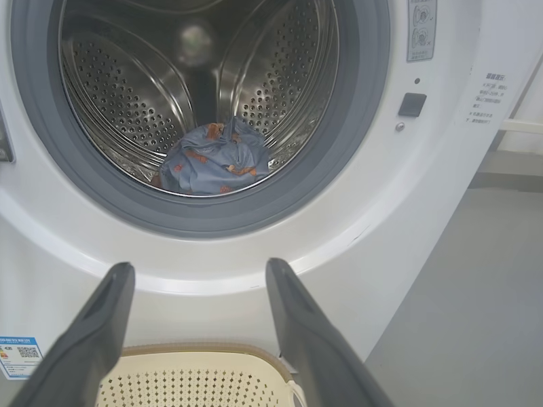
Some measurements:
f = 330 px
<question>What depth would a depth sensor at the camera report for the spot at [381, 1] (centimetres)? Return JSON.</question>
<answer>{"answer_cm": 27.8}</answer>
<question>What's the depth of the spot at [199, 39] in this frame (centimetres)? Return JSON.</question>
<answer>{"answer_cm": 56.9}</answer>
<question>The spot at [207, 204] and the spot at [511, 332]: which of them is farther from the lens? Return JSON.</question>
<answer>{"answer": "spot at [511, 332]"}</answer>
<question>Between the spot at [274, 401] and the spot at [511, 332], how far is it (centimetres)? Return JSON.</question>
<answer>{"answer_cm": 55.6}</answer>
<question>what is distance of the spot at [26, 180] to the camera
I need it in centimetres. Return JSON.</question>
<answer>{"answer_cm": 28.2}</answer>
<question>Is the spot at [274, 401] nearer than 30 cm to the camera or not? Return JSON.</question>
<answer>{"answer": false}</answer>
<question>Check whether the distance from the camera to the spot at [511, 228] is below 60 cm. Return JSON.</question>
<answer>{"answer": false}</answer>
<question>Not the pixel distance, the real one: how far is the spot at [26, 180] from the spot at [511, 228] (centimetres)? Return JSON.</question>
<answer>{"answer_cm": 127.1}</answer>
